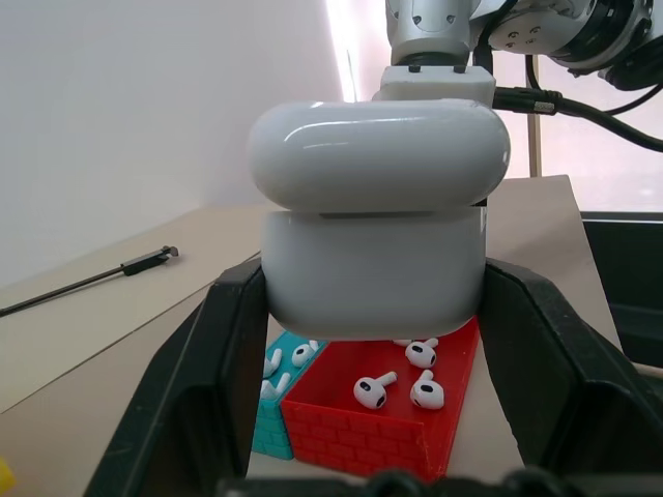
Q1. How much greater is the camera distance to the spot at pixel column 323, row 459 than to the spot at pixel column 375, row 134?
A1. about 0.118 m

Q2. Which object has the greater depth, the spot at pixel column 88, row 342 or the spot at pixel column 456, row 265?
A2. the spot at pixel column 88, row 342

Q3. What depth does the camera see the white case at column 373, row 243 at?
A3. about 0.086 m

